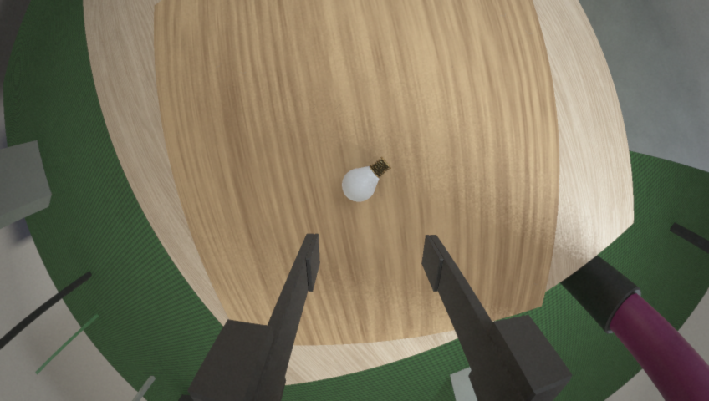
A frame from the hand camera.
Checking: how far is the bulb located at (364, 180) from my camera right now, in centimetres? 18.0
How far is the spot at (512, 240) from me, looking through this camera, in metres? 0.209
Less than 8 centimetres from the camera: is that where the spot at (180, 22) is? no
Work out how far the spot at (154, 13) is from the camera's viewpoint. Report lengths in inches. 6.5
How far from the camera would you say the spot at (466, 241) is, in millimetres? 212
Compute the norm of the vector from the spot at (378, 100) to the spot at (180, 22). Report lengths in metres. 0.217
